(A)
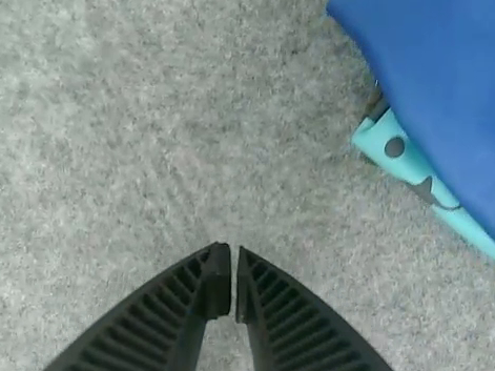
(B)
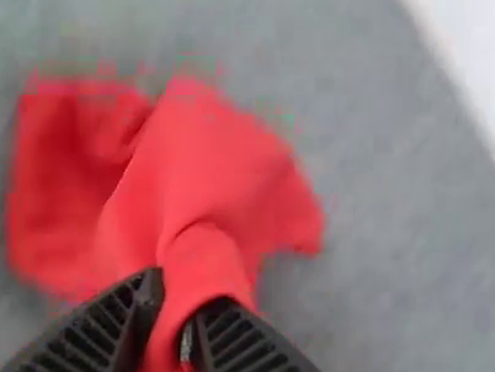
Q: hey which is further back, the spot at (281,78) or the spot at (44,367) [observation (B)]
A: The spot at (281,78)
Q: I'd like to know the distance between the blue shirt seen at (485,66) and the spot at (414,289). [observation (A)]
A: Approximately 132 mm
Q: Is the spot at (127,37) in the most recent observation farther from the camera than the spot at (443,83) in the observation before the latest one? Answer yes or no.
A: Yes
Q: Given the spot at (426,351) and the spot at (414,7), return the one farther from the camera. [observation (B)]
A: The spot at (414,7)
